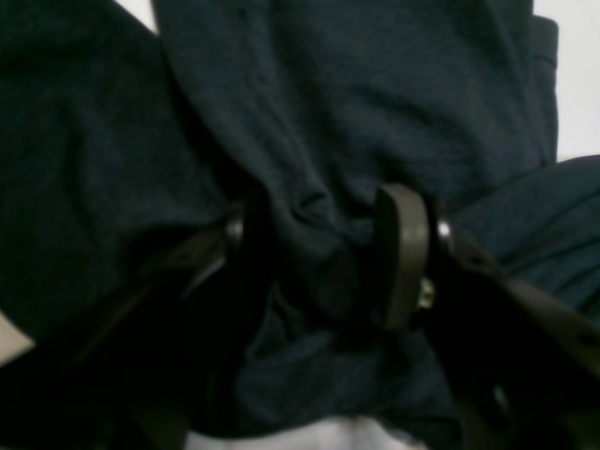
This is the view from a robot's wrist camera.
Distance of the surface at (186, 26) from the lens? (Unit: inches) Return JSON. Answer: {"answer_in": 4.5}
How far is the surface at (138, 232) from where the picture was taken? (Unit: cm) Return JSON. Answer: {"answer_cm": 10.7}
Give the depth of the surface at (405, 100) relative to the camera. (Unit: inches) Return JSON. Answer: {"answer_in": 4.9}
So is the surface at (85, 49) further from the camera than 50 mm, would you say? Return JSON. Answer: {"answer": true}
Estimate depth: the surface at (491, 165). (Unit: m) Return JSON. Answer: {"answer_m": 0.130}
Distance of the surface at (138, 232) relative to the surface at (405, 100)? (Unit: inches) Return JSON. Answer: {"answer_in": 4.0}
